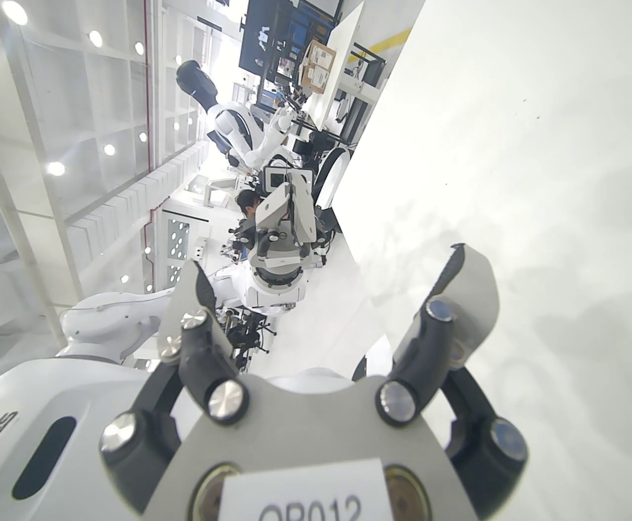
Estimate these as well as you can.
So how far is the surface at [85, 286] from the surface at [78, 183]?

approx. 1.59 metres

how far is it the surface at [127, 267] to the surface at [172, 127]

approx. 2.91 metres

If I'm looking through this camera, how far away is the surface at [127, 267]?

approx. 4.19 metres

